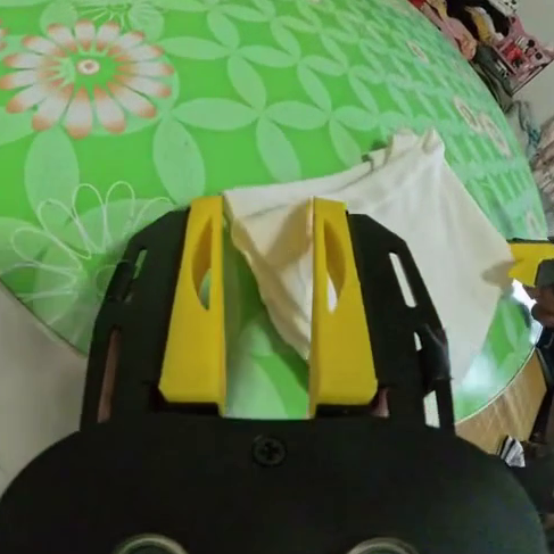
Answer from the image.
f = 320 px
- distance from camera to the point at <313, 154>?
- 9.9 inches.
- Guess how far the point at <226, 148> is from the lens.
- 8.3 inches.
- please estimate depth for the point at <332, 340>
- 3.0 inches.
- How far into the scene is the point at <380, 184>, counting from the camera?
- 10.7 inches.
